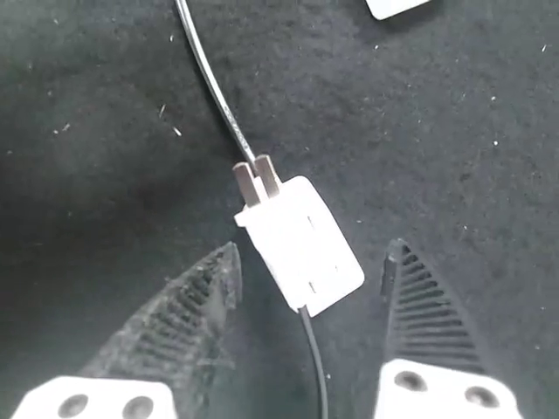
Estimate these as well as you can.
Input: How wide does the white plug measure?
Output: 3 centimeters
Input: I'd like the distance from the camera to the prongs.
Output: 15 centimeters
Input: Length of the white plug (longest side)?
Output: 6 centimeters
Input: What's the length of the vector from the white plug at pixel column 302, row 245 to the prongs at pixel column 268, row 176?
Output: 3 centimeters
